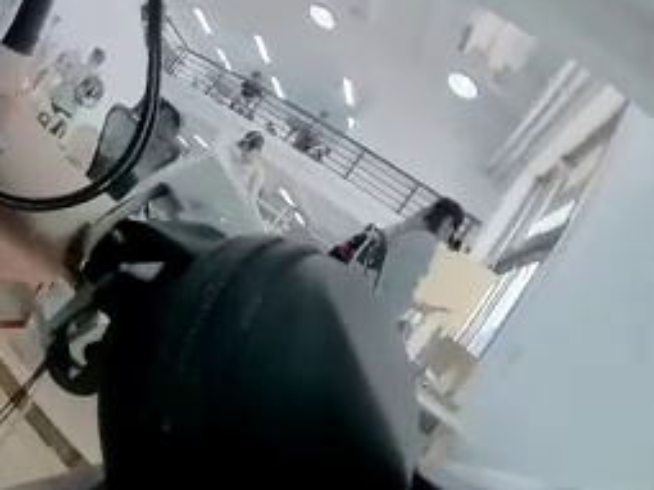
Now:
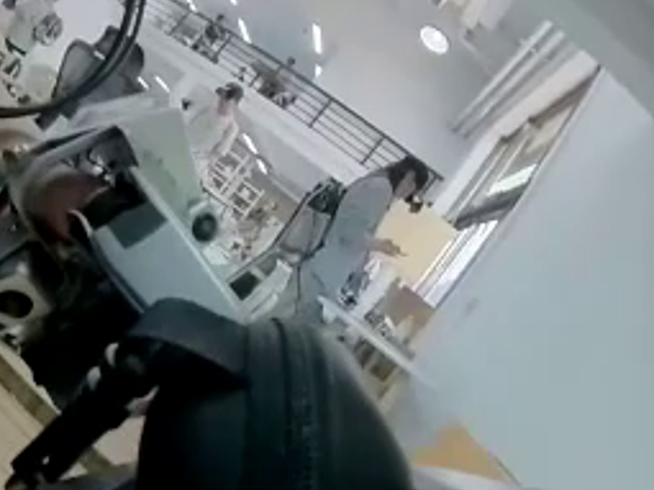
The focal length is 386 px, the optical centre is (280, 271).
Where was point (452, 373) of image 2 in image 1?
[496, 425]
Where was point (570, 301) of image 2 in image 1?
[615, 345]
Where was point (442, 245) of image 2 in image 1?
[483, 291]
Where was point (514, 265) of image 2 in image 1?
[555, 307]
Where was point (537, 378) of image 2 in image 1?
[584, 428]
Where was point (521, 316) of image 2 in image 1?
[566, 363]
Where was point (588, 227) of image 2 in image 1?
[630, 265]
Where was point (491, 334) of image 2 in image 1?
[535, 383]
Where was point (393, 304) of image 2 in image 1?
[435, 354]
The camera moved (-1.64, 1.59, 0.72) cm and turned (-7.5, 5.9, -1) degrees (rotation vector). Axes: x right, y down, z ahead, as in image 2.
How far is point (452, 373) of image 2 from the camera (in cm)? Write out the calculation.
Match in image 1: (496, 425)
Lens distortion: too large to triangulate
Depth ≈ 169.5 cm
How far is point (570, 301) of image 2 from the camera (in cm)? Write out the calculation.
Match in image 1: (615, 345)
Lens distortion: too large to triangulate
Depth ≈ 127.9 cm
